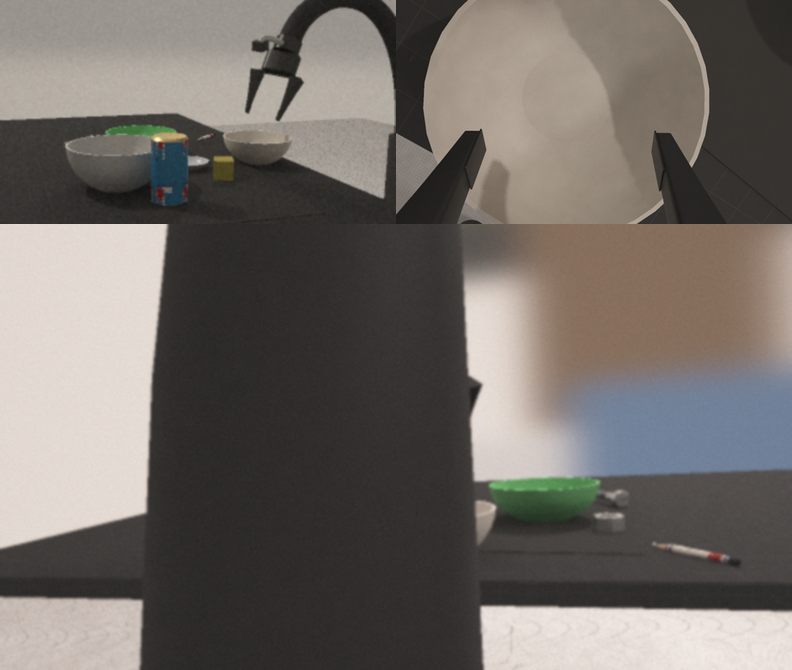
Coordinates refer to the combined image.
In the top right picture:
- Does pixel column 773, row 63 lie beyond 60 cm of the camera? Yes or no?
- No.
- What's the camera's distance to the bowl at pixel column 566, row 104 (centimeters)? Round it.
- 27 cm.
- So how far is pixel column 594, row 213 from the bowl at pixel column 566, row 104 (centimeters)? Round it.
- 8 cm.
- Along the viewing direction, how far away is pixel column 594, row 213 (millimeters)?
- 244 mm.
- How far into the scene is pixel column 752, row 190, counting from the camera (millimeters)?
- 308 mm.
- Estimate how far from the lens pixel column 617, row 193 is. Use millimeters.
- 253 mm.
